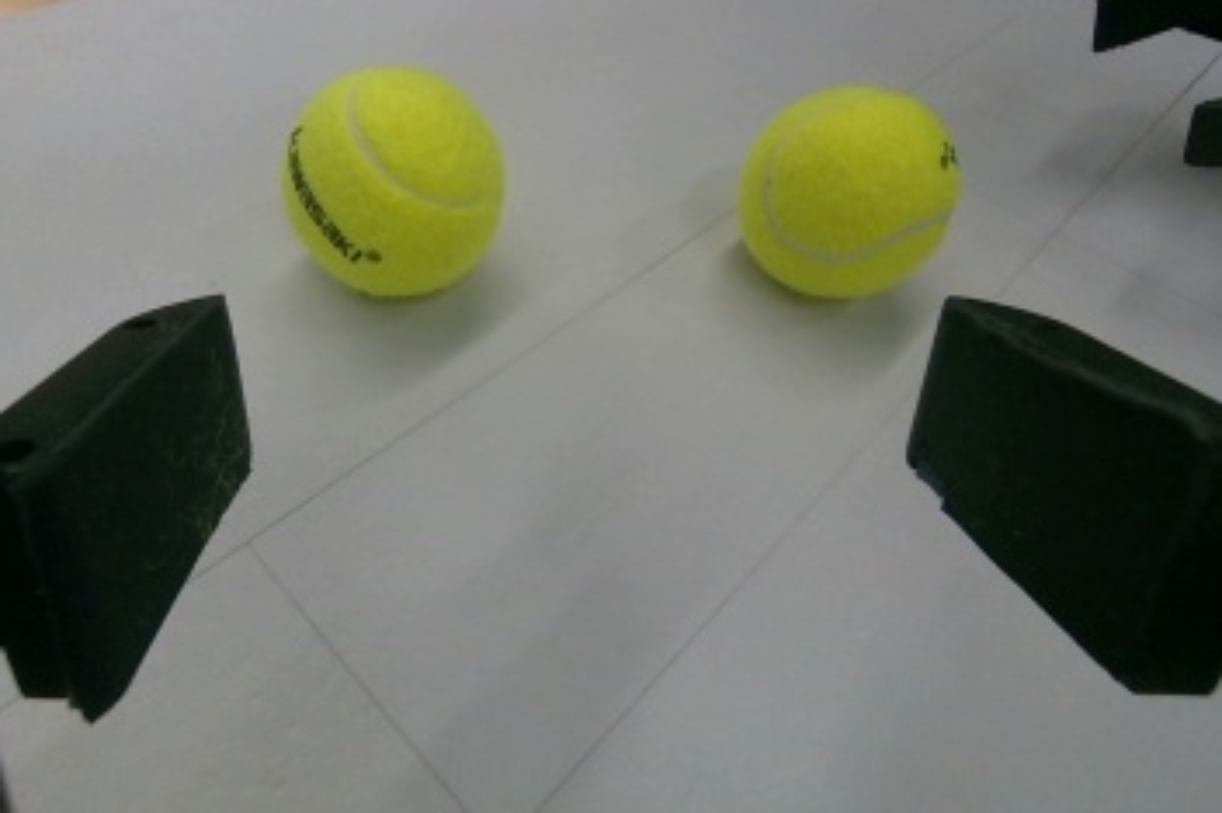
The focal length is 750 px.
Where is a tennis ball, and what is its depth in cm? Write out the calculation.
Location: (852, 178)
Endpoints: (850, 88), (850, 297)
Size in pixels = 297 - 88 = 209 px
Physical size ≈ 6.2 cm
Distance from the camera = focal length · physical size / size in pixels = 750 · 6.2 / 209 = 22.2 cm
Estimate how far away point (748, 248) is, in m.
0.253
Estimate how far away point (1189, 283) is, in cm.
28.3
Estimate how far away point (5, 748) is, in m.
0.147
